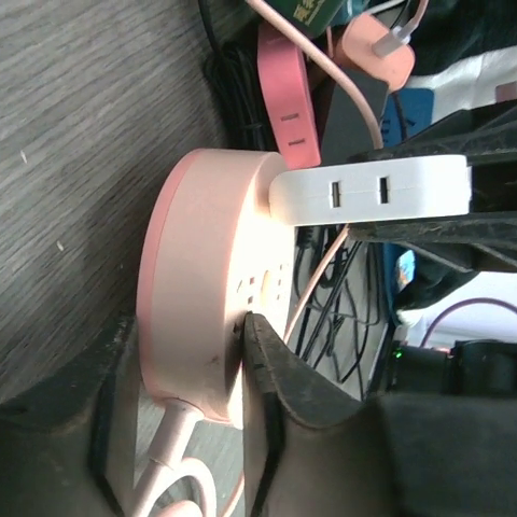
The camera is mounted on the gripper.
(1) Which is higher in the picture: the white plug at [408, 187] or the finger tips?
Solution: the white plug at [408, 187]
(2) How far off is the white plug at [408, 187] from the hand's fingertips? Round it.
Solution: 7 centimetres
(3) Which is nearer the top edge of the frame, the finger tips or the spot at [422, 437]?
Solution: the finger tips
